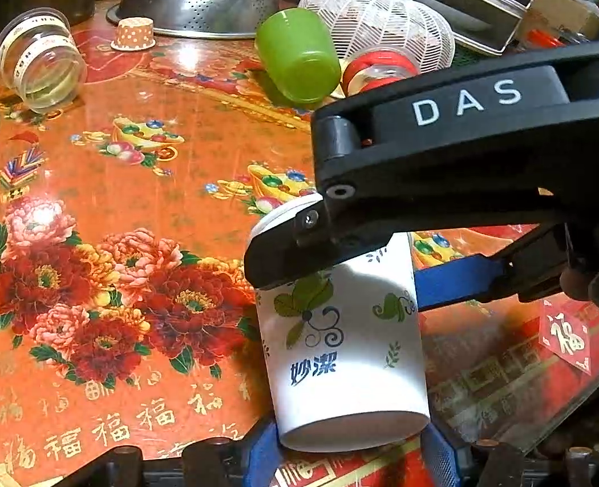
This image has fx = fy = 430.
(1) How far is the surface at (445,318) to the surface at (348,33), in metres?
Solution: Best guess: 0.356 m.
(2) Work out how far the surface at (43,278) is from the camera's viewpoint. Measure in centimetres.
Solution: 18.2 cm, roughly.
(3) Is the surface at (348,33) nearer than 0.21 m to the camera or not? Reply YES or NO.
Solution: NO
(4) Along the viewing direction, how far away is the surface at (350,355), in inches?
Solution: Roughly 4.8 in from the viewpoint.
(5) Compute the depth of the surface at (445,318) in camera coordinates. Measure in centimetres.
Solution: Somewhere near 22.8 cm.
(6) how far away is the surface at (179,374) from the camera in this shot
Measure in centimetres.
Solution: Somewhere near 16.8 cm.
